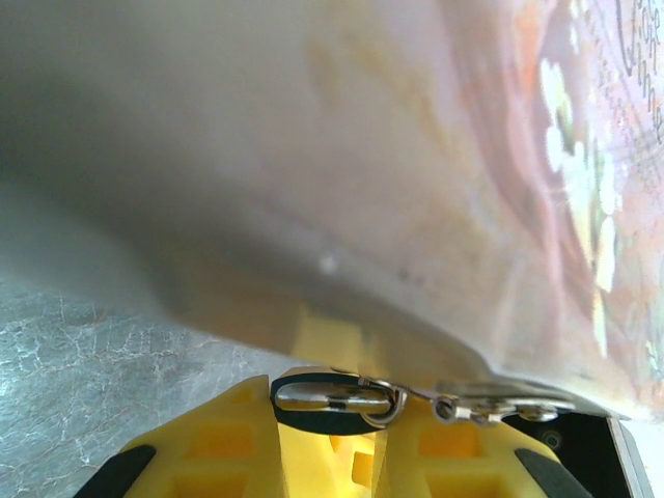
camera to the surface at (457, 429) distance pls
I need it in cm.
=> Around 7.1 cm.
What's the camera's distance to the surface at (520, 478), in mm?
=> Roughly 55 mm from the viewpoint.
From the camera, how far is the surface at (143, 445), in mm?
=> Maybe 64 mm.
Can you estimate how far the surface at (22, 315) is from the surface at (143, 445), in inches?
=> 4.6 in
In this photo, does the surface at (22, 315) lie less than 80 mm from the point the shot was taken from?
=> no
